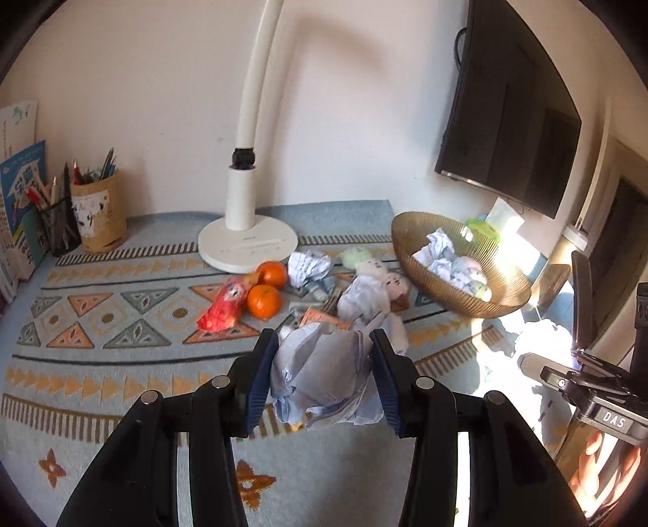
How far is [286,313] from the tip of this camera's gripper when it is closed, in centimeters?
16.2

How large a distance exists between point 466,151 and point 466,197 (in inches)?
10.25

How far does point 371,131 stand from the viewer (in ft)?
1.424

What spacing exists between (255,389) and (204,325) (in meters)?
0.190

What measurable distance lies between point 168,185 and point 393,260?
16.72 inches

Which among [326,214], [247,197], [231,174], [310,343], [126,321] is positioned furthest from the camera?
[326,214]

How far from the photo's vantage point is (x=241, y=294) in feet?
0.830

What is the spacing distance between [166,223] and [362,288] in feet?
1.185

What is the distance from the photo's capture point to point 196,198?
0.400m

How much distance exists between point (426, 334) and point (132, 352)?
1.136 feet

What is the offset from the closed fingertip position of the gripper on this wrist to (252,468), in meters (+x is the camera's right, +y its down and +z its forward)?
(-0.053, 0.118, 0.012)

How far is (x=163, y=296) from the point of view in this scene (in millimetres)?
263

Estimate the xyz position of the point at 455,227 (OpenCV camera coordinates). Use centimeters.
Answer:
(27.7, -8.9, 45.8)

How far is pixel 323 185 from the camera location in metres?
0.478

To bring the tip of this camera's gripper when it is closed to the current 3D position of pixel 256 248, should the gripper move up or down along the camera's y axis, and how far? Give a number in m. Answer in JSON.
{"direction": "up", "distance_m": 0.067}

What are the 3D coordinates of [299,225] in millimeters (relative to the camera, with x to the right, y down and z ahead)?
(-42, -86, 463)

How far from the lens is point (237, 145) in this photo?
0.313m

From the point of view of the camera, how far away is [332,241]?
44.3cm

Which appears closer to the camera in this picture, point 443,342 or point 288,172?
point 443,342

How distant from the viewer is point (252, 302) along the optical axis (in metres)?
0.258

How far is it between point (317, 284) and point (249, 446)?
214mm

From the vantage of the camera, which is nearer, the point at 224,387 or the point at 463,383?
the point at 224,387

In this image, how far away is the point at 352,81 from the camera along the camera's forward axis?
0.356 metres

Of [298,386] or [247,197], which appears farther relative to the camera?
[247,197]

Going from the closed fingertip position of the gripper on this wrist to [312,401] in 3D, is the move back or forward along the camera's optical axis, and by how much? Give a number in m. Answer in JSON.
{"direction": "back", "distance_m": 0.048}

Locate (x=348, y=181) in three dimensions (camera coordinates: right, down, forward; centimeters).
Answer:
(5.7, -18.4, 49.2)

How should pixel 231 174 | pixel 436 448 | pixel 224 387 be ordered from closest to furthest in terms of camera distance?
pixel 436 448 < pixel 224 387 < pixel 231 174
